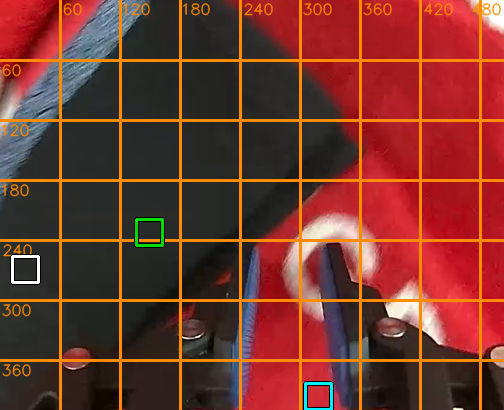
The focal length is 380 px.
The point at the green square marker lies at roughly 16 centimeters from the camera.
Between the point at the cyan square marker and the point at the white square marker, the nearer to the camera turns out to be the point at the cyan square marker.
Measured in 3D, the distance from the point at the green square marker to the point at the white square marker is 10 centimeters.
